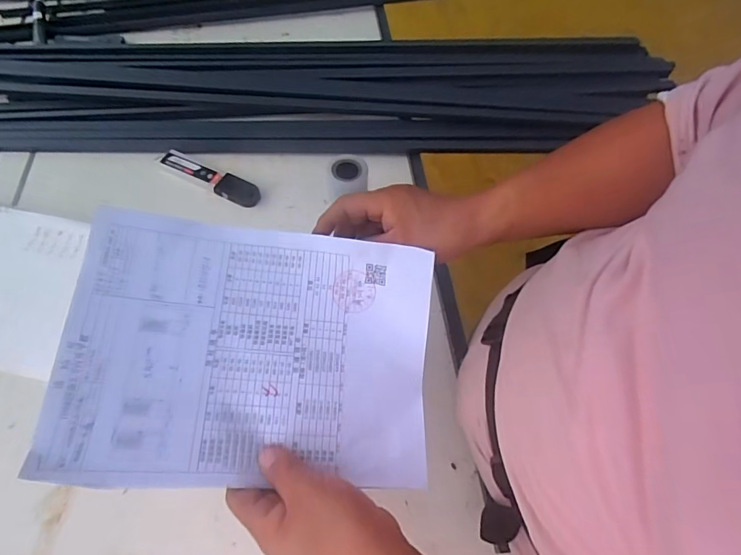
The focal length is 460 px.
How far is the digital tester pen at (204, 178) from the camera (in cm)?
63.8
